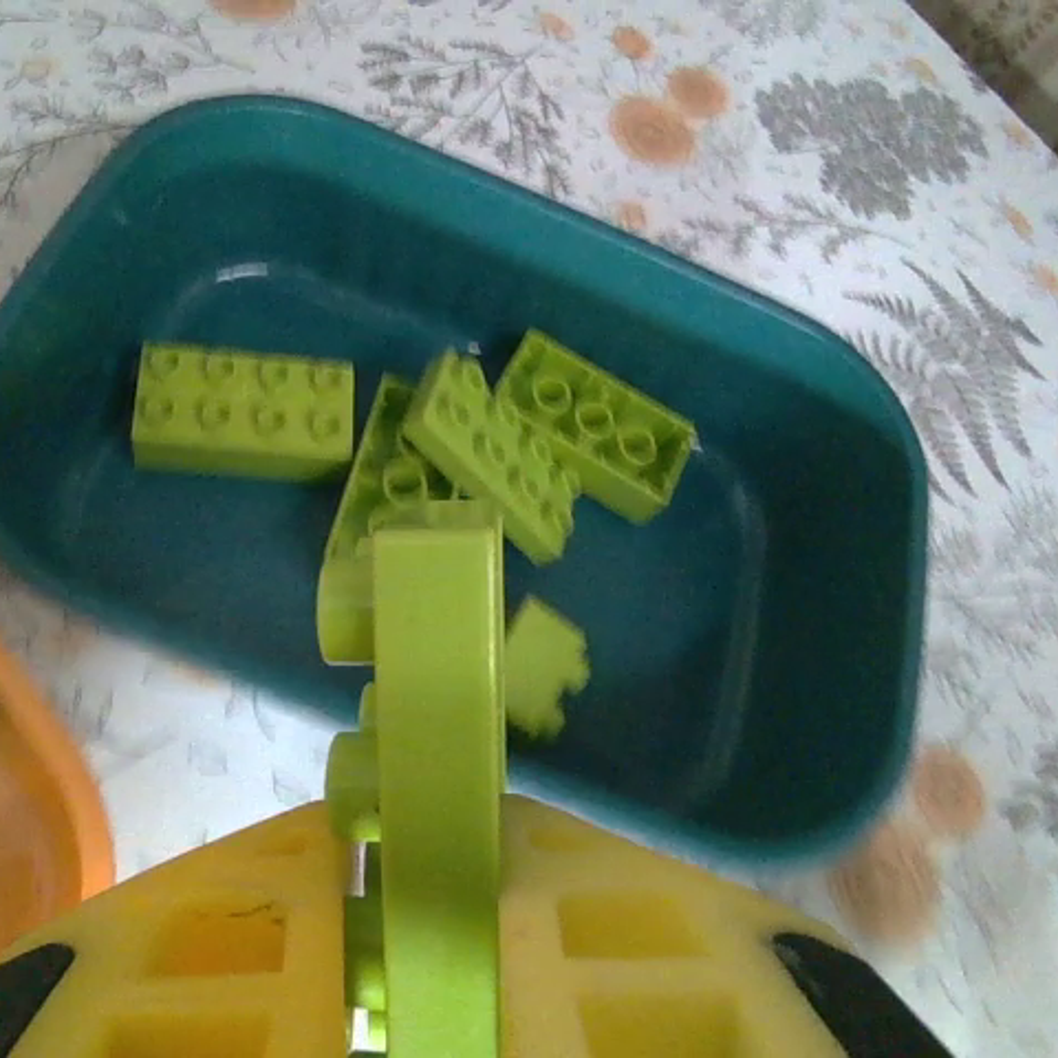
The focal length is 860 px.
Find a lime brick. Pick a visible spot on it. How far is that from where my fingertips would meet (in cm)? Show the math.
Where the fingertips would meet: at (423, 844), depth ~ 9.4 cm
Lime brick: at (214, 408), depth ~ 24.9 cm
Forward = object depth - fingertip depth = 24.9 - 9.4 = 15.5 cm
Right of the fingertips ~ -5.7 cm
Down from the fingertips ~ -7.0 cm
Straight-line distance = sqrt(forward**2 + right**2 + down**2) = sqrt(15.5**2 + (-5.7)**2 + (-7.0)**2) = 17.9 cm
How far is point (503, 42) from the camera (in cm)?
37.6
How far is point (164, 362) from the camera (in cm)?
25.1
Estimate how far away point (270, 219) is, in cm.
27.3
